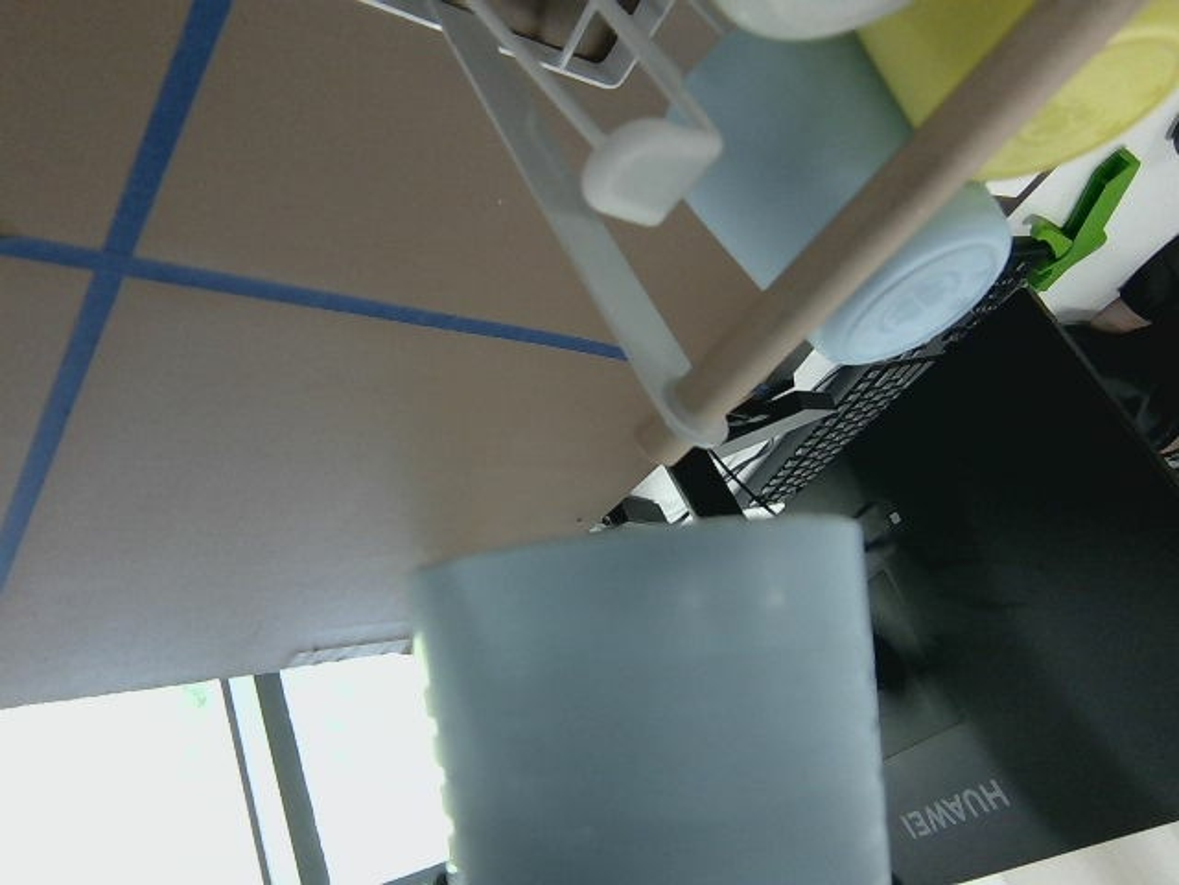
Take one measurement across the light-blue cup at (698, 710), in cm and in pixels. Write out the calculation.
Physical size: about 5.8 cm
Endpoints: (434, 731), (875, 696)
Size in the image = sqrt((875 - 434)^2 + (731 - 696)^2) = 442 px
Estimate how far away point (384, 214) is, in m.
0.337
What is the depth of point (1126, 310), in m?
1.014
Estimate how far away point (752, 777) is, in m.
0.098
